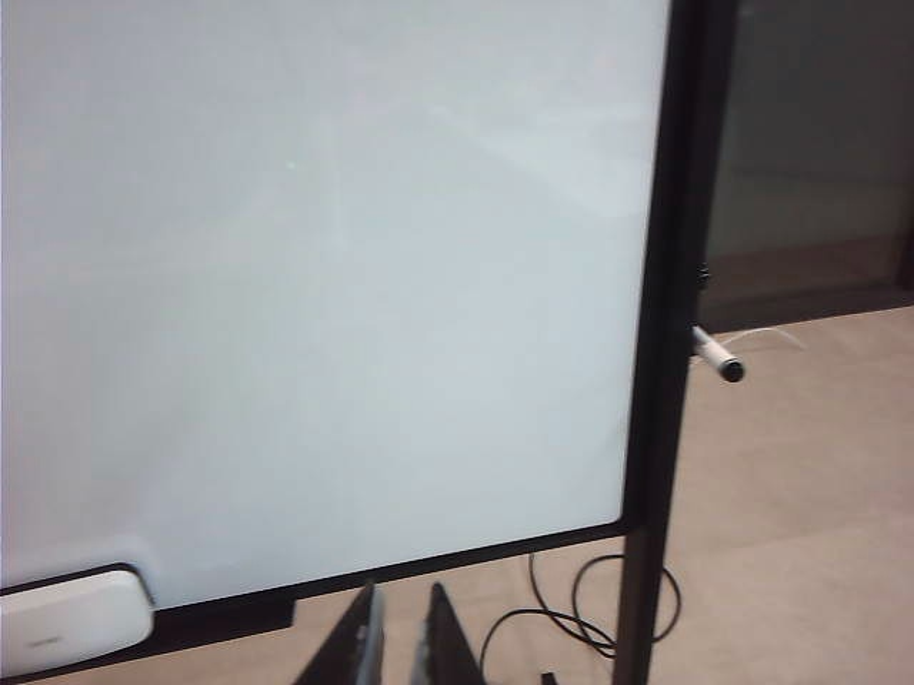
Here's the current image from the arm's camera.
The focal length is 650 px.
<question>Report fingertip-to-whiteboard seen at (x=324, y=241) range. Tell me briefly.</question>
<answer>The whiteboard is 32.4 centimetres away.</answer>
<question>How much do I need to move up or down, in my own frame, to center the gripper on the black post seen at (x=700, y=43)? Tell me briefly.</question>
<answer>Target offset 3.1 centimetres up.</answer>
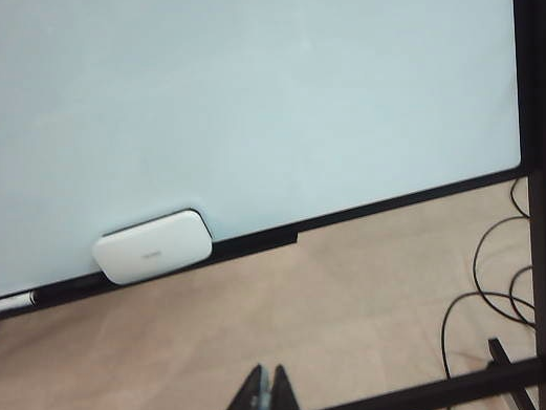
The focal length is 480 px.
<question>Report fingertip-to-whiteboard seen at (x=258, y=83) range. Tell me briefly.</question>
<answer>The whiteboard is 42.3 centimetres away.</answer>
